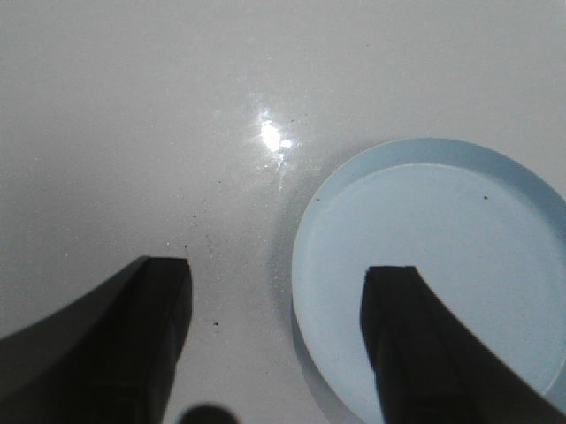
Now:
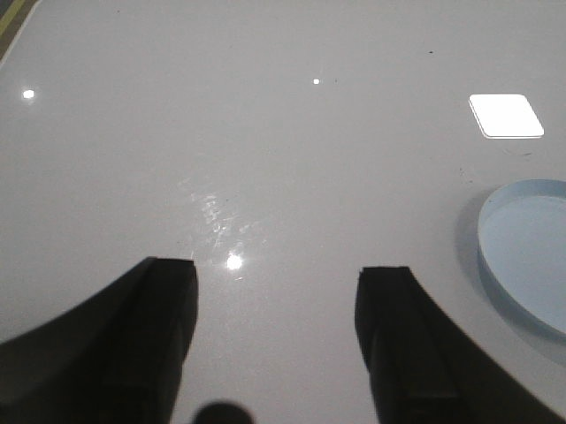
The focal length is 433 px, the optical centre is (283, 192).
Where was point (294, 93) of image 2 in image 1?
out of view
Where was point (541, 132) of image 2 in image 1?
out of view
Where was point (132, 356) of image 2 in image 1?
on the gripper
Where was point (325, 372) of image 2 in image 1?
hidden
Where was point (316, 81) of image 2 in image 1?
out of view
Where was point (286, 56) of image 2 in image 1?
out of view
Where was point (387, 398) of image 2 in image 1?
on the gripper
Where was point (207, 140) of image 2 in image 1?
[264, 20]
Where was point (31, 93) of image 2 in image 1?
out of view
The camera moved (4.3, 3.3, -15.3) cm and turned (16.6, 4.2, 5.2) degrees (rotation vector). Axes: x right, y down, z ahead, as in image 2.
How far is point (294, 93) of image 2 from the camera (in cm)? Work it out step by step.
In image 1: out of view, so can't triangulate
Estimated depth ≈ 59.4 cm
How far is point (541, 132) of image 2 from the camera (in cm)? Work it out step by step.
In image 1: out of view, so can't triangulate
Estimated depth ≈ 55.6 cm
